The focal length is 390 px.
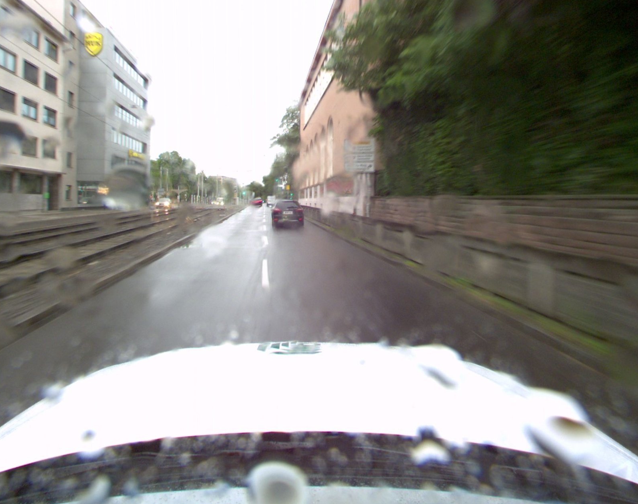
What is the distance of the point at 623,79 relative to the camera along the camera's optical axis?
21.6ft

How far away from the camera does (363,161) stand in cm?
1867

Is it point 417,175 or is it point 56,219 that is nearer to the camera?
point 417,175

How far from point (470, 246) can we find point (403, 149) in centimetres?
924

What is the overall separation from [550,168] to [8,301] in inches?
427

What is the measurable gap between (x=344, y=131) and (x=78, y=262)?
65.3 ft

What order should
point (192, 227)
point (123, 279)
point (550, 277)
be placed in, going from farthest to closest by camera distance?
point (192, 227), point (123, 279), point (550, 277)

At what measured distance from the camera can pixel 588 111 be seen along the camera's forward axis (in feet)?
23.9

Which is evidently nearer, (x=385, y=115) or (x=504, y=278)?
(x=504, y=278)

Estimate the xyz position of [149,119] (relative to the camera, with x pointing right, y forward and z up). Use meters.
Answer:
(-24.52, 52.00, 18.83)

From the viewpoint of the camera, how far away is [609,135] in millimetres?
6983

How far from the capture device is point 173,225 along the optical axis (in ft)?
71.4

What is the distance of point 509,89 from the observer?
387 inches

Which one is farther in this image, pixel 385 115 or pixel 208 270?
pixel 385 115

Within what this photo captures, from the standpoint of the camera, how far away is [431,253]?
310 inches

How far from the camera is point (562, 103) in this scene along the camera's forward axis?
8080 mm

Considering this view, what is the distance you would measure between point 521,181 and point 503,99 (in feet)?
6.45

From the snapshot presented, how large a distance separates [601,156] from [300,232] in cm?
1229

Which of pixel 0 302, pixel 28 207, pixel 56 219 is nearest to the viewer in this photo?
pixel 0 302

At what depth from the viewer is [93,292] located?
6.25 metres

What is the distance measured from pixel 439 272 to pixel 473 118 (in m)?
5.07

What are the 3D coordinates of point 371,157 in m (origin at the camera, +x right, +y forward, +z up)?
(2.45, 18.54, 4.54)

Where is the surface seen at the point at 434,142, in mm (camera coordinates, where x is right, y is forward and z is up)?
(3686, 12581, 3532)
